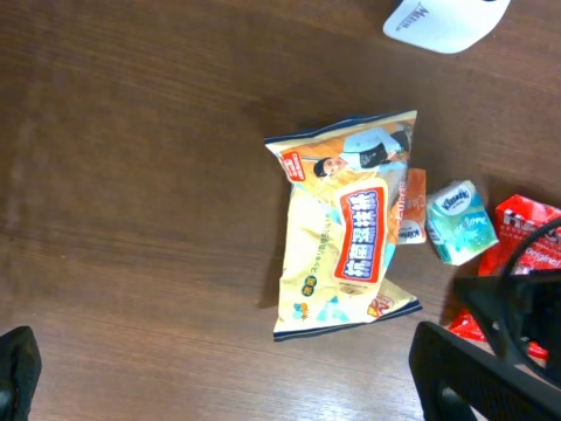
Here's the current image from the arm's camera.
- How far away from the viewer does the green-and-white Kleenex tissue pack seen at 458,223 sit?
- 38.0 centimeters.
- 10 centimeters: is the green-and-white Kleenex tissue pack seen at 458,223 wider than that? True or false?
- False.
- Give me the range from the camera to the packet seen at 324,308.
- 34.1 centimeters.
